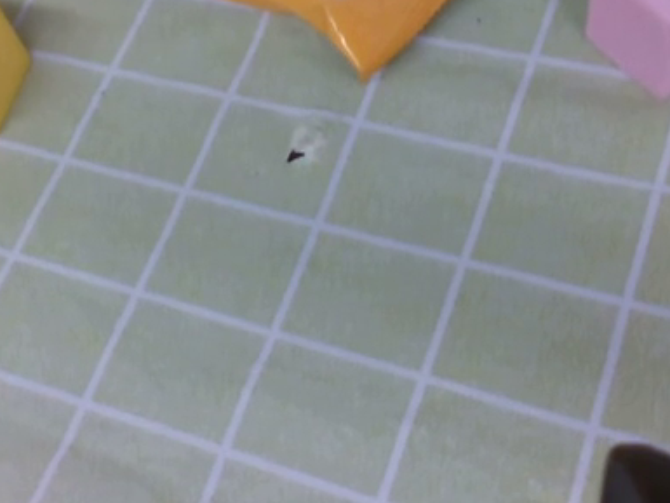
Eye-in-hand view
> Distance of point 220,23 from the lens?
Approximately 39 centimeters
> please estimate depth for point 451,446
Approximately 31 centimeters
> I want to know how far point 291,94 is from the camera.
Approximately 37 centimeters
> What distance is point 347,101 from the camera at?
Approximately 36 centimeters
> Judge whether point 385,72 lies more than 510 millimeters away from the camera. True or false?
False
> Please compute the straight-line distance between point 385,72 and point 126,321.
Approximately 12 centimeters
